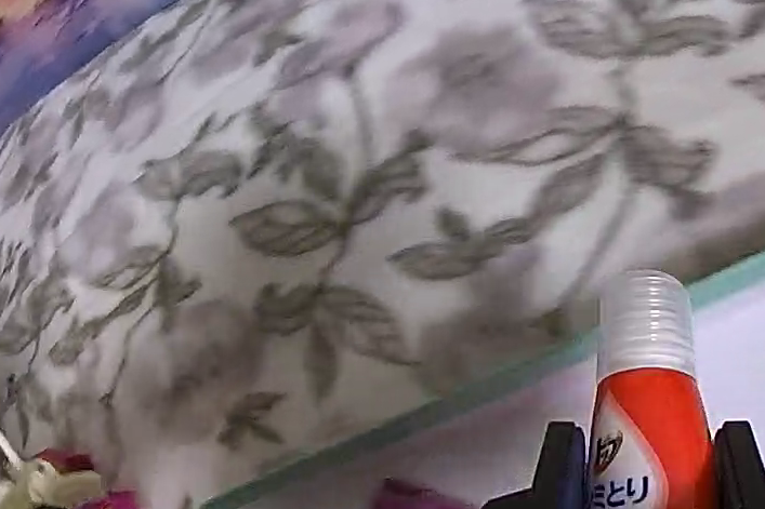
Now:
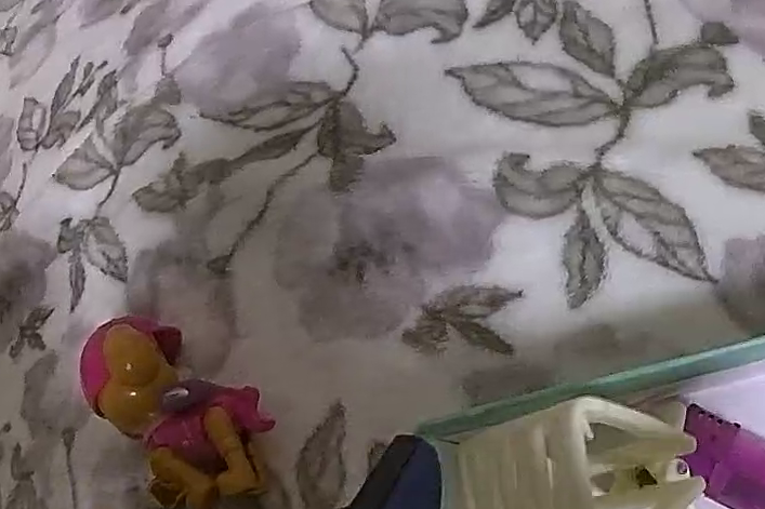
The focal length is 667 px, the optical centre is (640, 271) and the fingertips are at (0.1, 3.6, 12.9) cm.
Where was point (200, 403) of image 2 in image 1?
[96, 508]
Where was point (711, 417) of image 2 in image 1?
[399, 481]
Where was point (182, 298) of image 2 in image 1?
[87, 430]
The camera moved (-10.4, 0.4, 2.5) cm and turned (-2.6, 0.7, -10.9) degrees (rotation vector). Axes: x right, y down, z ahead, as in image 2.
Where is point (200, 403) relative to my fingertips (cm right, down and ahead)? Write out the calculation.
In image 1: (96, 508)
Lens distortion: too large to triangulate
Estimated depth ≈ 16.2 cm
Right of the camera ≈ -13.0 cm
Down from the camera ≈ 3.9 cm
Offset = (right, down, depth) - fingertips = (-13.0, 3.9, 16.2) - (0.1, 3.6, 12.9) = (-13.1, 0.3, 3.3) cm
Between the fingers? no
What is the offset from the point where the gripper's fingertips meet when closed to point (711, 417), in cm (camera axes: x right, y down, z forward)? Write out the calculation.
In image 1: (399, 481)
Lens distortion: too large to triangulate
Estimated depth ≈ 16.5 cm
Right of the camera = (x - centre x) × depth / focal length = (711 - 640) × 16.5 / 667 = 1.8 cm
Down from the camera = (y - centre y) × depth / focal length = (417 - 271) × 16.5 / 667 = 3.6 cm
Offset = (right, down, depth) - fingertips = (1.8, 3.6, 16.5) - (0.1, 3.6, 12.9) = (1.7, 0.0, 3.6) cm
Between the fingers? no
